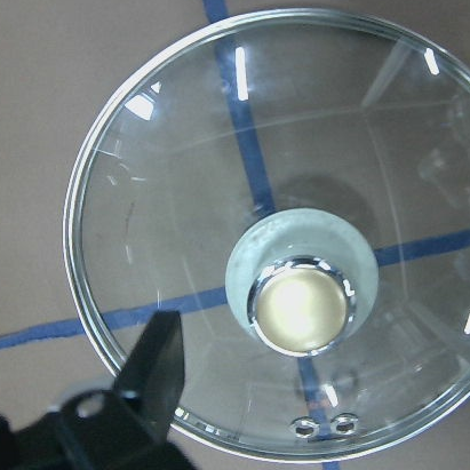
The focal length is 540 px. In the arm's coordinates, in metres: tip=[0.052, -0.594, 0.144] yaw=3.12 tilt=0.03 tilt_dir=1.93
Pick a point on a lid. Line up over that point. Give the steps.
Lid: at (302, 181)
Going straight down, the gripper lands at: (333, 255)
Gap right in the picture ≈ -0.012 m
Gap up in the picture ≈ 0.019 m
Picture right, in the arm's axes = (cos(yaw), sin(yaw)) = (cos(3.12), sin(3.12)) = (-1.000, 0.022)
Picture up, in the arm's axes = (-sin(yaw), cos(yaw)) = (-0.022, -1.000)
Move = gap right × picture right + gap up × picture up = -0.012 × (-1.000, 0.022) + 0.019 × (-0.022, -1.000) = (0.012, -0.019) m
Goal = tip + move = (0.052, -0.594) + (0.012, -0.019) = (0.064, -0.613) m
Length of the move = √(0.012² + (-0.019)²) = 0.022 m
Lined up to begin with (within 0.02 m)? 0.022 ≥ 0.02, so no
